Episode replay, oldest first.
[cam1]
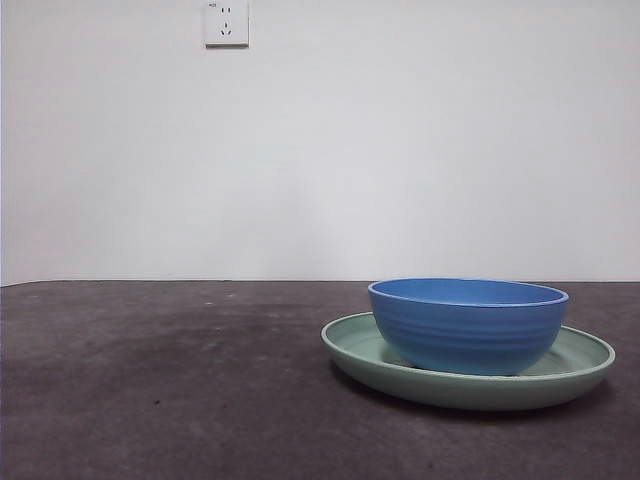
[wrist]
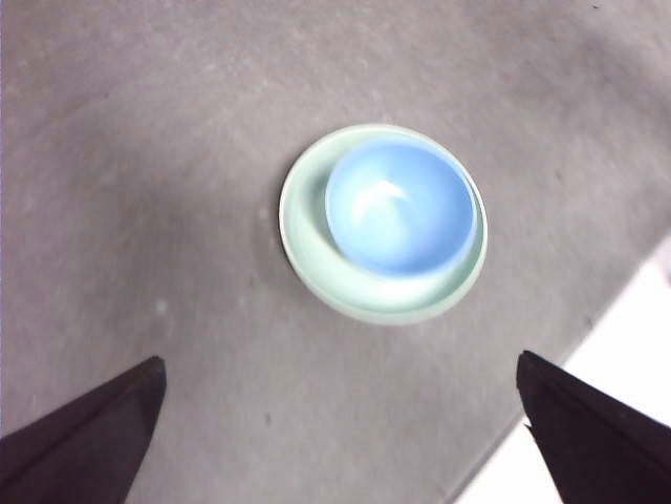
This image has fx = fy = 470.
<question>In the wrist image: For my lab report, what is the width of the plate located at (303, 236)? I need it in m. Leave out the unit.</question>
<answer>0.205</answer>
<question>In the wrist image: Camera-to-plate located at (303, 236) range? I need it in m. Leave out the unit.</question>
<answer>0.446</answer>
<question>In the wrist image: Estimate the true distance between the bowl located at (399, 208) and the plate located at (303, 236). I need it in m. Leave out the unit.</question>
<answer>0.100</answer>
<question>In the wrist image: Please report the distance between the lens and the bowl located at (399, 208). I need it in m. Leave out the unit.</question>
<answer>0.469</answer>
